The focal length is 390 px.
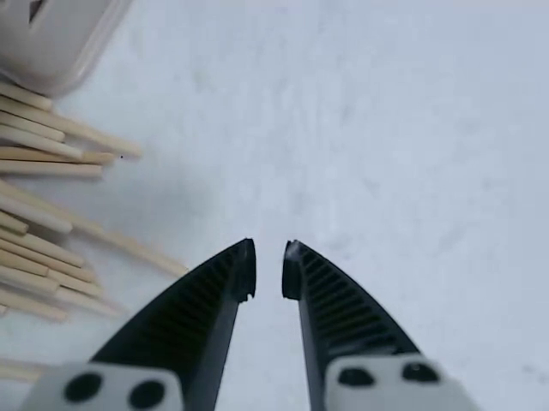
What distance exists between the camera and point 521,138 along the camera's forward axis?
0.641 ft

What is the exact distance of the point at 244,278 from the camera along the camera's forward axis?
126 millimetres

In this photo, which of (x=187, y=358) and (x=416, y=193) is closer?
(x=187, y=358)

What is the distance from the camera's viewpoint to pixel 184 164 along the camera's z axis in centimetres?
17.6

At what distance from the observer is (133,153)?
17.3 centimetres

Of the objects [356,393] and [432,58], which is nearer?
[356,393]

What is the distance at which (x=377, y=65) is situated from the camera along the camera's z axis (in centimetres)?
18.5

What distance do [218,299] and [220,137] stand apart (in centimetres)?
9.2

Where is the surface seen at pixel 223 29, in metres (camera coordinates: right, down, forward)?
(-0.021, -0.077, 0.176)

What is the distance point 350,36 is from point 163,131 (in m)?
0.097

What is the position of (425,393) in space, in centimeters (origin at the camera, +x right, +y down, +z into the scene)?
(2.9, 3.6, 7.2)

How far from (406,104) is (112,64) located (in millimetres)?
136

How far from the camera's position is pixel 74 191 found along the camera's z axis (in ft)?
0.560

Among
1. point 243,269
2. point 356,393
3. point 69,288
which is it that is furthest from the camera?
point 69,288

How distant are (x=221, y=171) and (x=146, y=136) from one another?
37 mm

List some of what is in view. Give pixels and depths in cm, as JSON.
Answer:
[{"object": "chopsticks", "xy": [43, 215], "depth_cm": 15.9}]

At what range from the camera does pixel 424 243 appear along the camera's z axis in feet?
0.625

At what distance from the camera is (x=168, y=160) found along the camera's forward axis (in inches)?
6.90
